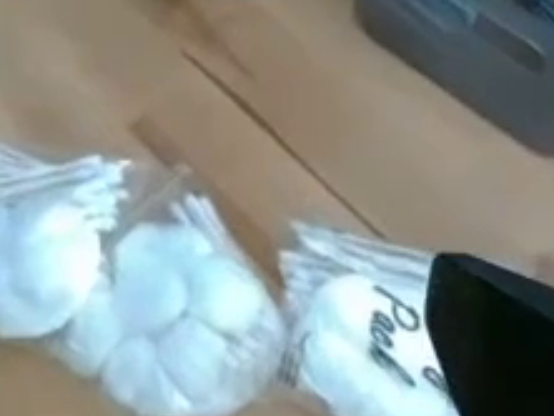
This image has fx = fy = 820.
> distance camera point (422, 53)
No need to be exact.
Somewhere near 36 cm.
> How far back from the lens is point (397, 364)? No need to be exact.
Its depth is about 30 cm.
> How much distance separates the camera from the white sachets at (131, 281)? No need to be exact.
Looks like 32 cm.
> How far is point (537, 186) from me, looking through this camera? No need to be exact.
Maybe 36 cm.
